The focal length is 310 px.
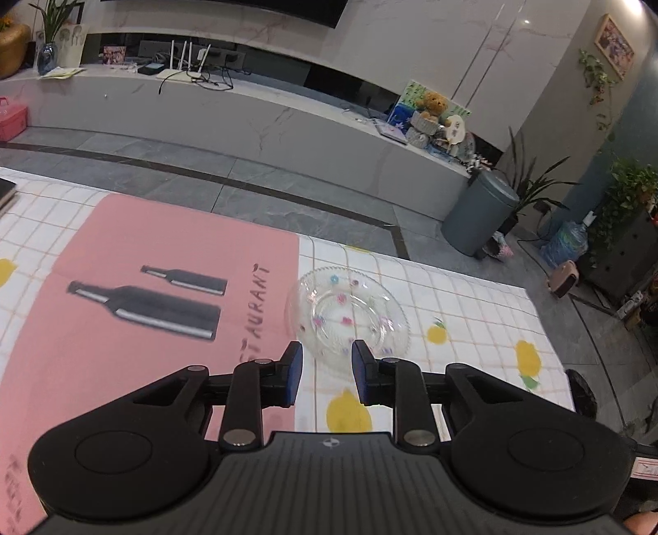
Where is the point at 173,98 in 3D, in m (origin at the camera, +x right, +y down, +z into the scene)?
(-0.672, -0.759, 1.031)

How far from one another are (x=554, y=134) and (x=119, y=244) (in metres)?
2.132

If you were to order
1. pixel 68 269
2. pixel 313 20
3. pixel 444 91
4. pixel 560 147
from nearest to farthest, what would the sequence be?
pixel 68 269 < pixel 313 20 < pixel 444 91 < pixel 560 147

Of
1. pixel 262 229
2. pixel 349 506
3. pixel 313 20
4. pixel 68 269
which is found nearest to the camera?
pixel 349 506

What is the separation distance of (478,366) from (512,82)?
1.622 m

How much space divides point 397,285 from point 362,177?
1064 mm

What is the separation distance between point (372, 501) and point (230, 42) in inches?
63.11

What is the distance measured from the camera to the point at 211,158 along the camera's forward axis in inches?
47.74

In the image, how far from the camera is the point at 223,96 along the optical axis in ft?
3.492

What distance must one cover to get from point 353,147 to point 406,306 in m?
1.058

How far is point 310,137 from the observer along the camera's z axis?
1.234 metres

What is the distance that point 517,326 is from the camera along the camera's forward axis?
486 millimetres

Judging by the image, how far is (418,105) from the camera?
1312 millimetres

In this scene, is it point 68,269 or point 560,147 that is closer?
point 68,269

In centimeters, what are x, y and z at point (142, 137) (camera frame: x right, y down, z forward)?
(-87.5, -64.4, 113.3)

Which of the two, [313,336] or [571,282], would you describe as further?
[571,282]

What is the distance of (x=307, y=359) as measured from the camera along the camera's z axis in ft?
0.984

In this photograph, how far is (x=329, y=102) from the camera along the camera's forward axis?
4.454 feet

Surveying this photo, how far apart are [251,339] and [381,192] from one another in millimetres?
1285

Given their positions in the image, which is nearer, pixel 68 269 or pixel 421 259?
pixel 68 269

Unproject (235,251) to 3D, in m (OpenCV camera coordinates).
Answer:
(-0.115, -0.029, 0.361)

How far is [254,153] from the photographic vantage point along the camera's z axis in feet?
4.173

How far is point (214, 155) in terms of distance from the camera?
48.46 inches
